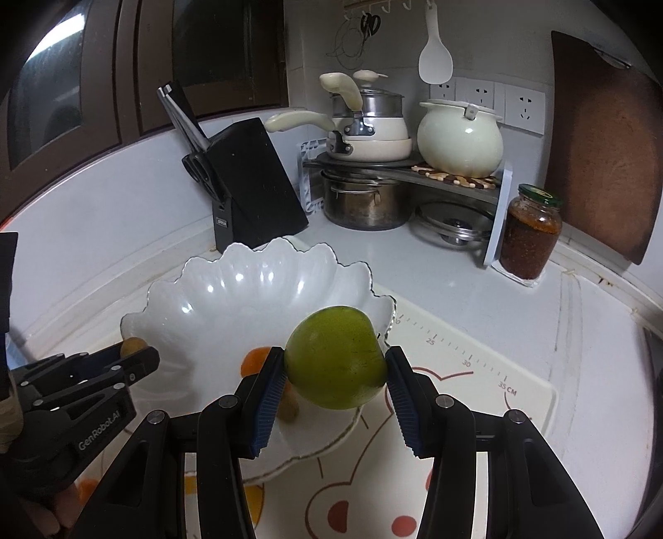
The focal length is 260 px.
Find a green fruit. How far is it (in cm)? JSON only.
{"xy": [335, 360], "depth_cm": 9.4}
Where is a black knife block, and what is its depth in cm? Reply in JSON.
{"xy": [259, 208], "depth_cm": 39.8}
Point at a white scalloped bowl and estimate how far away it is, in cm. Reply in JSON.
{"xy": [245, 300], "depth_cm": 31.2}
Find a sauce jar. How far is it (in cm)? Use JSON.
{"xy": [533, 227], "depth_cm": 29.1}
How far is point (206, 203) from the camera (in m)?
0.43
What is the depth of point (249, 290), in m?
0.31
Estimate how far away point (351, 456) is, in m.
0.18
